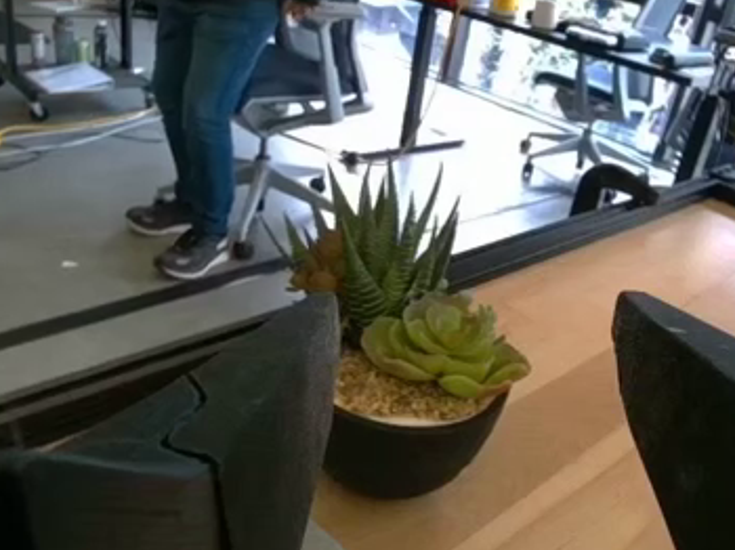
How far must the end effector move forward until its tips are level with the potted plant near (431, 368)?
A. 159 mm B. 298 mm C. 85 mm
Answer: A. 159 mm
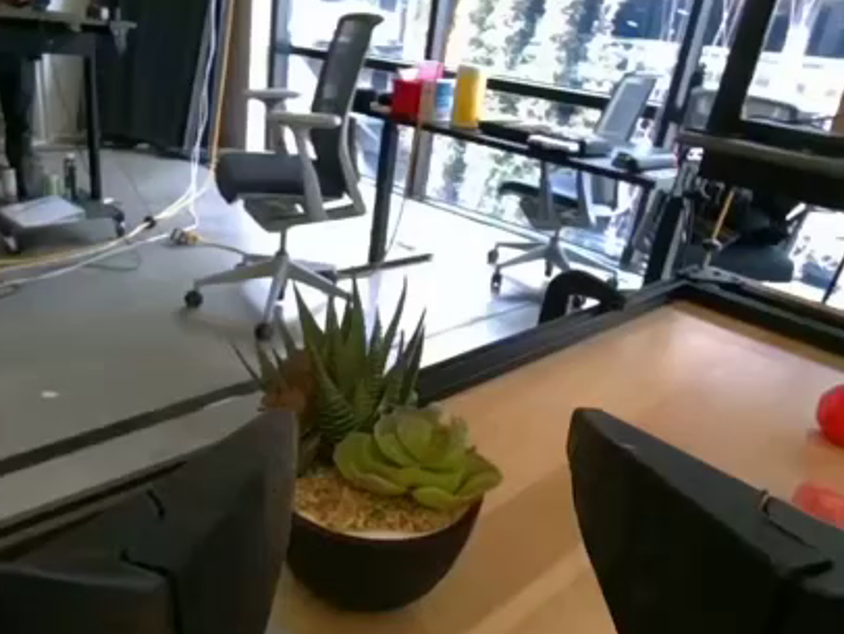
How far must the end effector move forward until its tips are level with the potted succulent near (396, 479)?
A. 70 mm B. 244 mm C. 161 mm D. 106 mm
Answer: C. 161 mm
